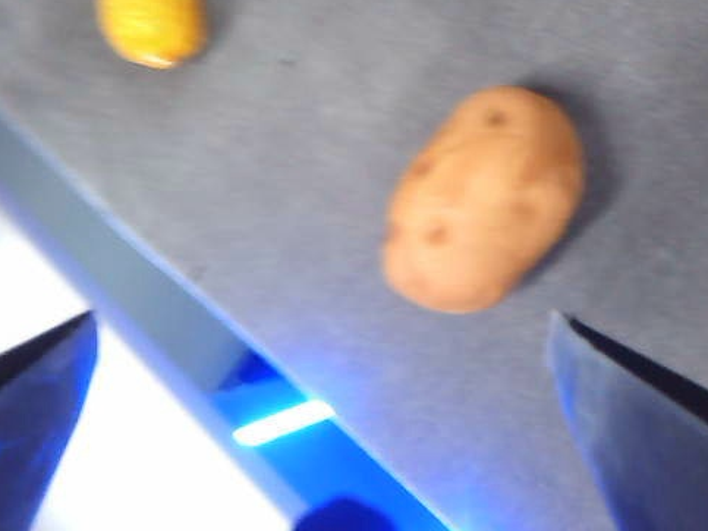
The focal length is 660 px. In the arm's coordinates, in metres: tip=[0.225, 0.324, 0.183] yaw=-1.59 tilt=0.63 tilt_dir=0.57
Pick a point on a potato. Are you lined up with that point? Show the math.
Potato: pixel (488, 195)
Going straight down, the gripper lands at: (455, 312)
Gap right in the picture ≈ 0.015 m
Gap up in the picture ≈ 0.041 m
Picture right, in the arm's axes = (cos(yaw), sin(yaw)) = (cos(-1.59), sin(-1.59)) = (-0.019, -1.000)
Picture up, in the arm's axes = (-sin(yaw), cos(yaw)) = (1.000, -0.019)
Move = gap right * picture right + gap up * picture up = 0.015 * (-0.019, -1.000) + 0.041 * (1.000, -0.019) = (0.041, -0.016) m
New position = tip + move = (0.225, 0.324) + (0.041, -0.016) = (0.266, 0.308) m
Length of the move = sqrt(0.041^2 + (-0.016)^2) = 0.044 m
Lined up (within 0.02 m)? 0.044 >= 0.02, so no
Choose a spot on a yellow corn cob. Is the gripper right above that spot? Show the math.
Yellow corn cob: pixel (150, 8)
Going straight down, the gripper lands at: (455, 312)
Gap right in the picture ≈ -0.146 m
Gap up in the picture ≈ 0.141 m
Picture right, in the arm's axes = (cos(yaw), sin(yaw)) = (cos(-1.59), sin(-1.59)) = (-0.019, -1.000)
Picture up, in the arm's axes = (-sin(yaw), cos(yaw)) = (1.000, -0.019)
Move = gap right * picture right + gap up * picture up = -0.146 * (-0.019, -1.000) + 0.141 * (1.000, -0.019) = (0.144, 0.143) m
New position = tip + move = (0.225, 0.324) + (0.144, 0.143) = (0.369, 0.467) m
Length of the move = sqrt(0.144^2 + 0.143^2) = 0.203 m
Lined up (within 0.02 m)? 0.203 >= 0.02, so no
